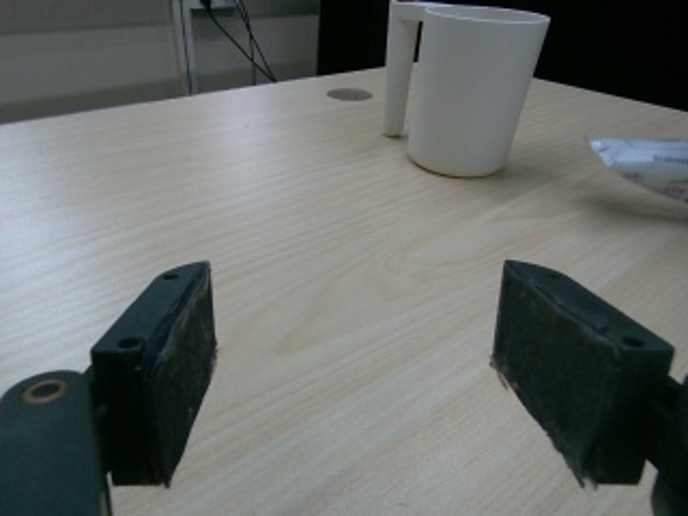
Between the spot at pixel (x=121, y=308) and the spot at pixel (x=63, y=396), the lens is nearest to the spot at pixel (x=63, y=396).
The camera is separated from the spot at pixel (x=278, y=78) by 174.3cm.
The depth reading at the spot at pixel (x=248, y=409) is 15.2cm.
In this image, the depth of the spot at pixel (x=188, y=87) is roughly 157.7cm.
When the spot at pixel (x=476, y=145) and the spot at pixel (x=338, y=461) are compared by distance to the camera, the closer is the spot at pixel (x=338, y=461).
